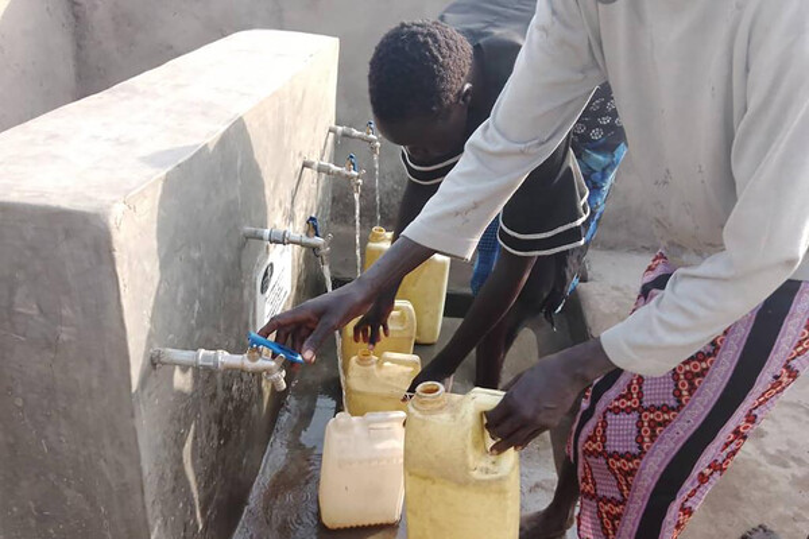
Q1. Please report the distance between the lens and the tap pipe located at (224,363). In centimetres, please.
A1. 172.8 cm

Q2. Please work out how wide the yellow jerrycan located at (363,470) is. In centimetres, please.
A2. 17.4 cm

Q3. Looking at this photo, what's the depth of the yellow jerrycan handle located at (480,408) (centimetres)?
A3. 183.4 cm

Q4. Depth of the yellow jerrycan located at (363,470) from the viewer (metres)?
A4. 2.130 m

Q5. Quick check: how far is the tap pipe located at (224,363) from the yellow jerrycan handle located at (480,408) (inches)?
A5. 18.4 in

